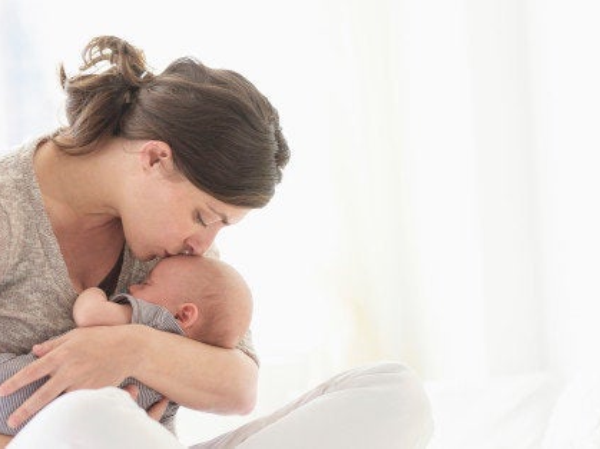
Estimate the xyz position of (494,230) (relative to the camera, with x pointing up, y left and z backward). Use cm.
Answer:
(-2, -57, -331)

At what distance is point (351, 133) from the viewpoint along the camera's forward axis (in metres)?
3.78

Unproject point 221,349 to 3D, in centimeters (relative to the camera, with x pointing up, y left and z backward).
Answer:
(-20, 13, -183)

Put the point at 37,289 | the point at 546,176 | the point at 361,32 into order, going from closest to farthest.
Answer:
the point at 37,289 → the point at 546,176 → the point at 361,32

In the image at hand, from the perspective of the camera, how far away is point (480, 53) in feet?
10.9

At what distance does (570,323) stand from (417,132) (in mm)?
881

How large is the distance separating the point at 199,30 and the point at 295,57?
0.33 meters

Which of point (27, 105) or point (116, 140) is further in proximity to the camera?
point (27, 105)

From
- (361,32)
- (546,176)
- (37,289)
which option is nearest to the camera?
(37,289)

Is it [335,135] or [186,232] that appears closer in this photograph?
[186,232]

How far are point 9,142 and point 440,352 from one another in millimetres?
1524

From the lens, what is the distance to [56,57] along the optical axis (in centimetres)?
358

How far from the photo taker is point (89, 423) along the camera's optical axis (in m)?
1.31

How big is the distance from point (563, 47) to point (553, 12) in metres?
0.13

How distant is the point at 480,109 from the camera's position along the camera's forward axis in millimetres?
3306

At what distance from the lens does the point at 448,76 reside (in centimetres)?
342

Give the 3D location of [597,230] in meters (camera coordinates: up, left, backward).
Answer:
(-0.02, -0.76, -2.89)

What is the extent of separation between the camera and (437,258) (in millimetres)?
3565

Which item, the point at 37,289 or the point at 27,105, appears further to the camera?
the point at 27,105

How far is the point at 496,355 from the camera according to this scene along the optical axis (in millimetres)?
3301

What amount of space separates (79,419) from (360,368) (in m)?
0.56

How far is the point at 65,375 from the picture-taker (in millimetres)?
1587

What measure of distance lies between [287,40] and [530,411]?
5.31 ft
